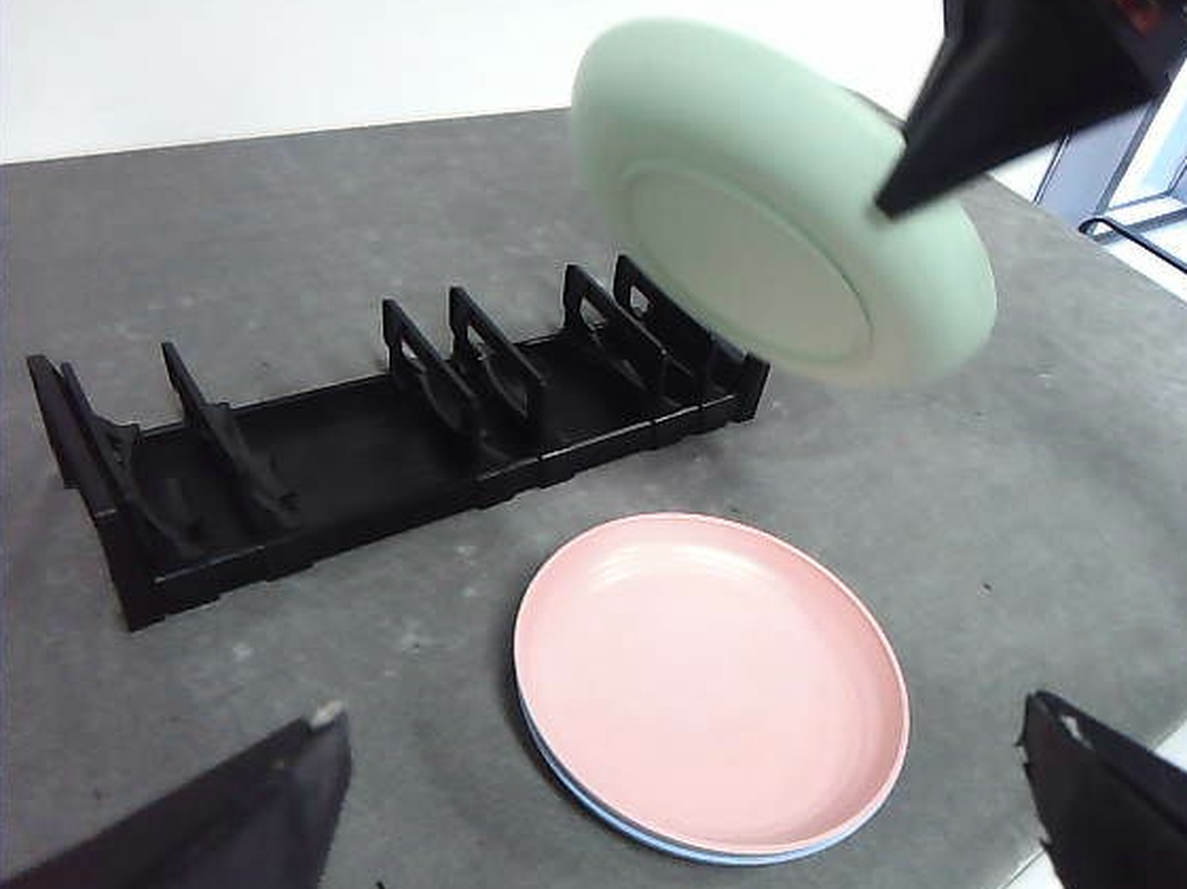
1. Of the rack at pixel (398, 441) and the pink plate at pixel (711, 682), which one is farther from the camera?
The rack.
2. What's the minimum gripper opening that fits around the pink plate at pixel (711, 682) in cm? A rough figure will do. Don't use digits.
Twenty centimetres.
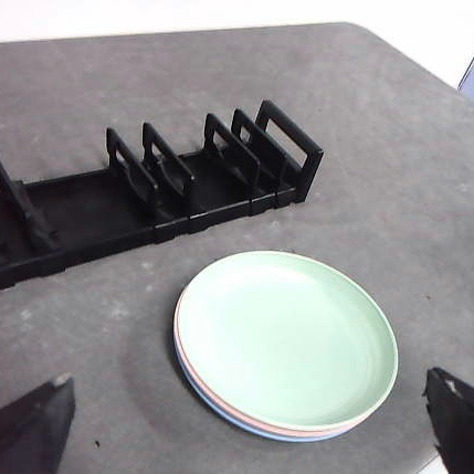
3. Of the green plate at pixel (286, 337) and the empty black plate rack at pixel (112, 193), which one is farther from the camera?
The empty black plate rack.
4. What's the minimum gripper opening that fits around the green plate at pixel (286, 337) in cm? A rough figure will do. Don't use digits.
Twenty centimetres.
